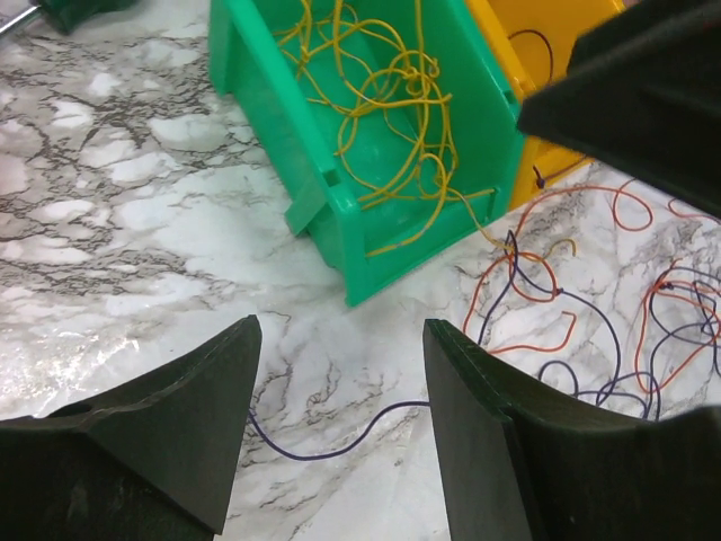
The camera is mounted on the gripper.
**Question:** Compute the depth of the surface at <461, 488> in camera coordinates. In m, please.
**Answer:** 0.097

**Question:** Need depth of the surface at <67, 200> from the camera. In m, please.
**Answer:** 0.215

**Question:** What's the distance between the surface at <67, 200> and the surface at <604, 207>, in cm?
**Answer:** 37.9

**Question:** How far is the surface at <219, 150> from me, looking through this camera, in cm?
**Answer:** 25.0

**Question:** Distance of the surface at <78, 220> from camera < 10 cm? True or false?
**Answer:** false

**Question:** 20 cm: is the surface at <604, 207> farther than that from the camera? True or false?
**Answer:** true

